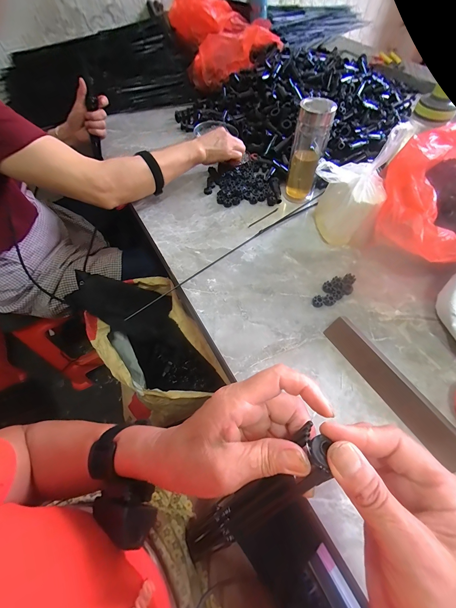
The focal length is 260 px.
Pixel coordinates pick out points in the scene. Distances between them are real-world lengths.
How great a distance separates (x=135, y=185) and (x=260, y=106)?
17.83 inches

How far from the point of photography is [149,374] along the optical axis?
0.697 metres

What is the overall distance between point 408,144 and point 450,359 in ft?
1.129

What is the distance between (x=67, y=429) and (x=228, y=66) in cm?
102.5

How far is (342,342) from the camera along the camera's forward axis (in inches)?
15.42

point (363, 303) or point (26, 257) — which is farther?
point (26, 257)

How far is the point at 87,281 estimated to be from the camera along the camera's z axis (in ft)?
2.126

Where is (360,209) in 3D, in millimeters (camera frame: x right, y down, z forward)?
(229, -162, 446)

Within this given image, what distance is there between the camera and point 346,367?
0.379 meters

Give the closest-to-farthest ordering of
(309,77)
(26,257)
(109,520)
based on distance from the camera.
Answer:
1. (109,520)
2. (26,257)
3. (309,77)

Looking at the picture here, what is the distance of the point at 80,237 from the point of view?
0.850m

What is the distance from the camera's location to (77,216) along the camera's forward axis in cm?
85.4

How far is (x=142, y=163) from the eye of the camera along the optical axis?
0.493 m

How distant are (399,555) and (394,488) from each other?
0.134ft

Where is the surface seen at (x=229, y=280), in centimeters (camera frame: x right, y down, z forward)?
(0.2, -4.3, 47.1)

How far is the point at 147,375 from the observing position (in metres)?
0.698

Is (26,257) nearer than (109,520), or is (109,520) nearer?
(109,520)

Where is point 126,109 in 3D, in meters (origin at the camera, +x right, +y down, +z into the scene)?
(-0.326, -0.625, 0.832)

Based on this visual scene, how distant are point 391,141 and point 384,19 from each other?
191.6cm

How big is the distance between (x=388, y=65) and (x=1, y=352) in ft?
6.325

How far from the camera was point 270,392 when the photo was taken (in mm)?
187

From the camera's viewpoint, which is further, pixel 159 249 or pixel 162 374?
pixel 162 374

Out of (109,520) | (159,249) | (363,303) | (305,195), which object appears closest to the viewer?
(109,520)
